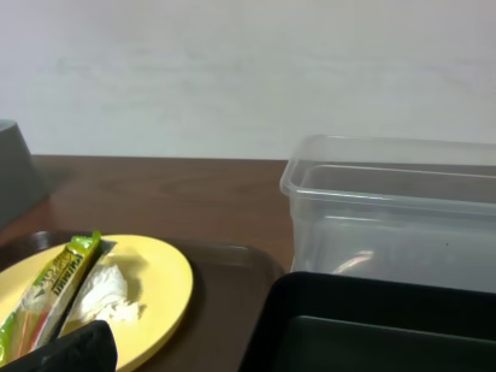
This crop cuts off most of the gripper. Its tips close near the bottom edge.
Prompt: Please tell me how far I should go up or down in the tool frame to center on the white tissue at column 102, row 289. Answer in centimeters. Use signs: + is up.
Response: -12.0

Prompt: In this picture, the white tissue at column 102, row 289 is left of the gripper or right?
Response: left

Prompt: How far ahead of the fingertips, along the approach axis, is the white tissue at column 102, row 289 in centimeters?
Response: 19.6

